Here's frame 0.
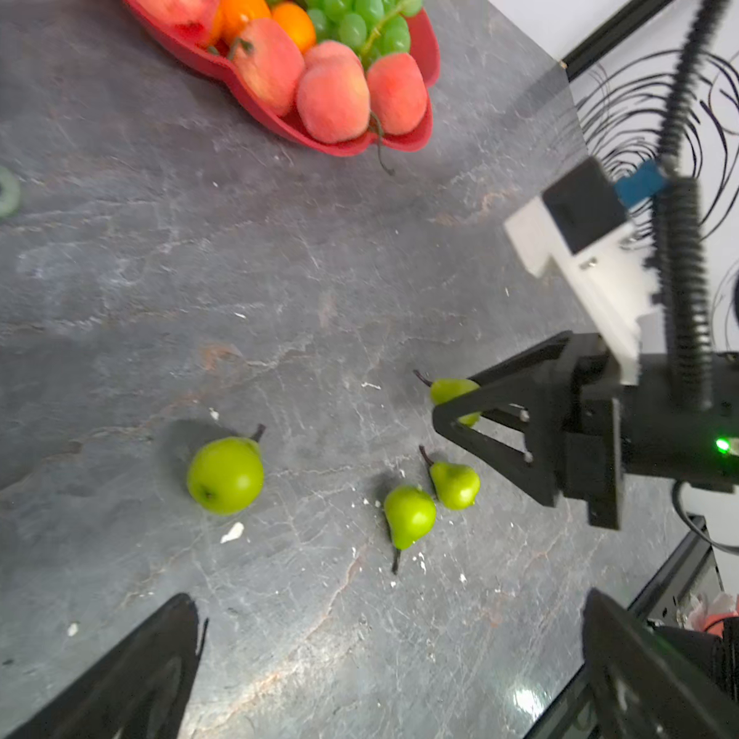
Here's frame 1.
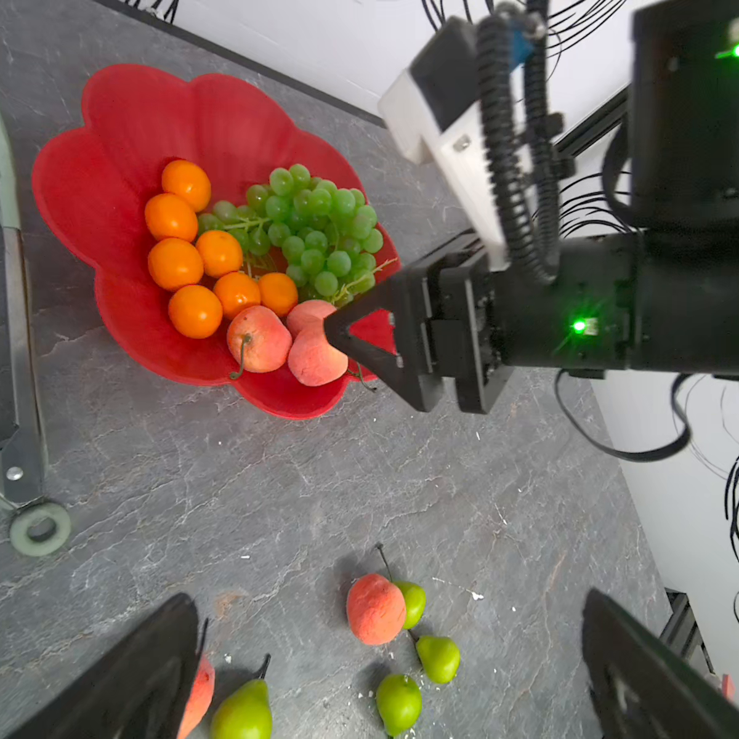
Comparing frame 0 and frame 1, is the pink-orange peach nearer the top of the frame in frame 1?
No
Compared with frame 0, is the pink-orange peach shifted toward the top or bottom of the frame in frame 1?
Bottom
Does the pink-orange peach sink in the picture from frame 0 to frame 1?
Yes
